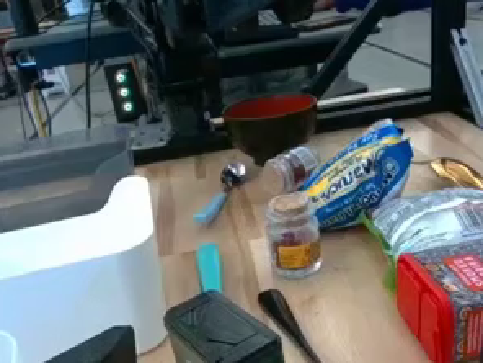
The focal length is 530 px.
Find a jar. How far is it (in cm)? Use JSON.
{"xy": [292, 165], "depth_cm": 56.1}
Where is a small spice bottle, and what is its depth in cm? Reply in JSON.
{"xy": [292, 226], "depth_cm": 39.8}
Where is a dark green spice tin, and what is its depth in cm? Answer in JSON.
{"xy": [227, 345], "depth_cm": 22.2}
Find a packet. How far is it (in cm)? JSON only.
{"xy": [361, 177], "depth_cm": 44.1}
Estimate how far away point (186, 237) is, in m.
0.505
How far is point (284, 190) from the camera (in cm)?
57.3
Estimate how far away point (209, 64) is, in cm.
68.9
